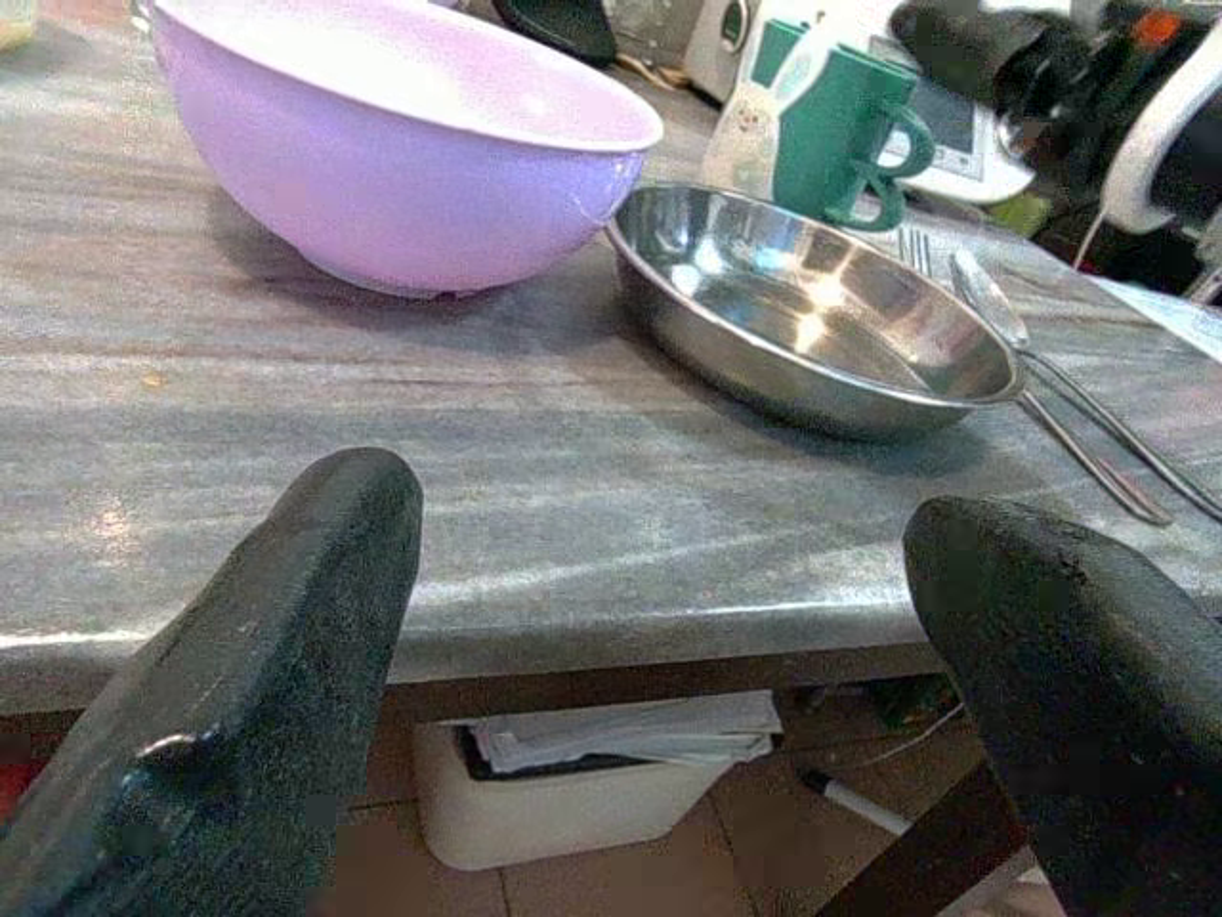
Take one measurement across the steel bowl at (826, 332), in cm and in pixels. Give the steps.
Physical span ≈ 12.9 cm
Endpoints: (610, 240), (992, 404)
Apparent span = √((992 − 610)² + (404 − 240)²) = 416 px
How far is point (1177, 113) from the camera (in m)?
0.219
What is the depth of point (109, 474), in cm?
14.7
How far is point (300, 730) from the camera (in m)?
0.064
